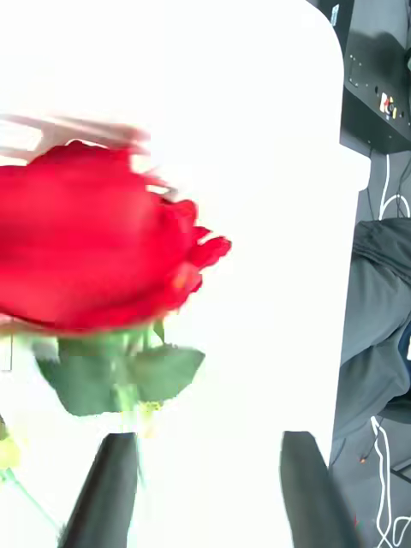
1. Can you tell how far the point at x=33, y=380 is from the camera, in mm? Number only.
195
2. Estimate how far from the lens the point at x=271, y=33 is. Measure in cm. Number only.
27.5
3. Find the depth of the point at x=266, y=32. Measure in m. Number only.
0.272
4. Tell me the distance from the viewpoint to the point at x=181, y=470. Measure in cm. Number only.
24.6
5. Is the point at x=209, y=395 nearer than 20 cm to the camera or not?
No
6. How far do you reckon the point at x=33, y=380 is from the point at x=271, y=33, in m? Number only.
0.315
